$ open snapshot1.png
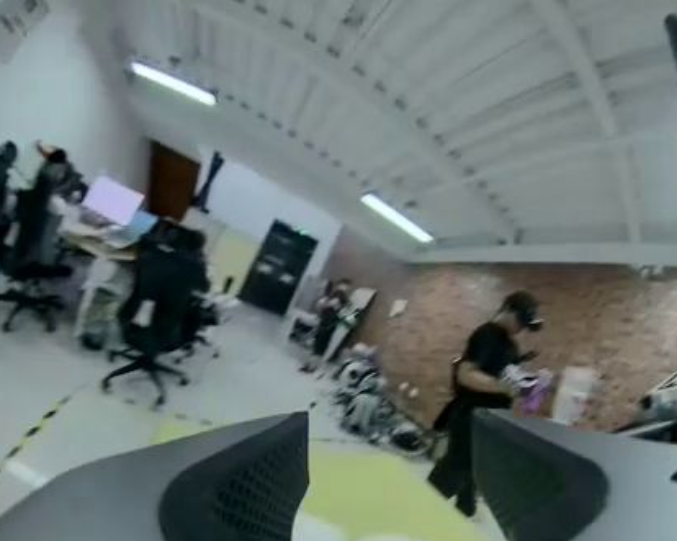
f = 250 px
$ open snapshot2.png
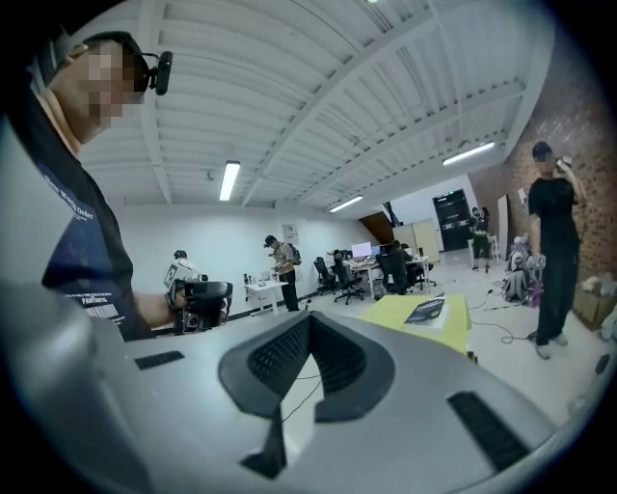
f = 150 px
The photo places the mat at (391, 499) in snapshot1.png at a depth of 0.42 meters.
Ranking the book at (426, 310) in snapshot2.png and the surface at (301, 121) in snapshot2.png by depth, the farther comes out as the surface at (301, 121) in snapshot2.png.
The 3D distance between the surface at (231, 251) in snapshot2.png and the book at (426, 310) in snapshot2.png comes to 3.63 meters.
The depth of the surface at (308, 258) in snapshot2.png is 4.42 meters.
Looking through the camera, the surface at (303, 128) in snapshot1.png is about 3.09 meters away.
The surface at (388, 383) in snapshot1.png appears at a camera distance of 3.75 meters.
